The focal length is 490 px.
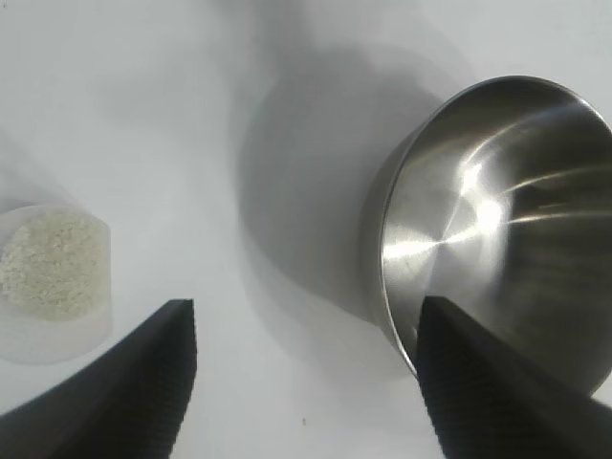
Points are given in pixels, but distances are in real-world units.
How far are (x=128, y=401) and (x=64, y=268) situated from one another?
0.232 metres

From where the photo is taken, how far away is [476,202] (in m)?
0.368

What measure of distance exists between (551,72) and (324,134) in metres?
0.226

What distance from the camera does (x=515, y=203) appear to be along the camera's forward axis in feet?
1.190

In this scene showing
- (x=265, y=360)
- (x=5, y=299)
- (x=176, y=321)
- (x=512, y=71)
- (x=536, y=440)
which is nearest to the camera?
(x=536, y=440)

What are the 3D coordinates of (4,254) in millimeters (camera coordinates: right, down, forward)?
(-168, 21, 271)

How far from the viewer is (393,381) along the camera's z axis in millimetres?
380

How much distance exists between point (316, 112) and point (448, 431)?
0.274 m

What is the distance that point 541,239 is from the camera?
355 millimetres

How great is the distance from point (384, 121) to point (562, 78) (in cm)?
18.7

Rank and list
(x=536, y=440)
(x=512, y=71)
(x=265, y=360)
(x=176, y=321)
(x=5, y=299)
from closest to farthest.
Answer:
(x=536, y=440) → (x=176, y=321) → (x=5, y=299) → (x=265, y=360) → (x=512, y=71)

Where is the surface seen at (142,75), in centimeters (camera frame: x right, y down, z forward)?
(-10.4, -8.7, 30.5)

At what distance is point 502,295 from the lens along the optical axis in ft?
1.192

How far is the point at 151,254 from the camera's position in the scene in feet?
1.015

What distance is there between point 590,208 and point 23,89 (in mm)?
357

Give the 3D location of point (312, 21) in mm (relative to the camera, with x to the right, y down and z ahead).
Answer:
(0, -136, 347)

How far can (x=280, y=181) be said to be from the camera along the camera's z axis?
0.340 metres

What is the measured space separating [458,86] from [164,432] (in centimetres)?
36.2

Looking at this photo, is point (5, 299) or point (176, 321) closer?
point (176, 321)

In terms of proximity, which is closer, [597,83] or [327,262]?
[327,262]

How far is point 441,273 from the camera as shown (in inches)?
14.36

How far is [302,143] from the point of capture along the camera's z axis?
346 millimetres

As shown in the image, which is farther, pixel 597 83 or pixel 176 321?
pixel 597 83
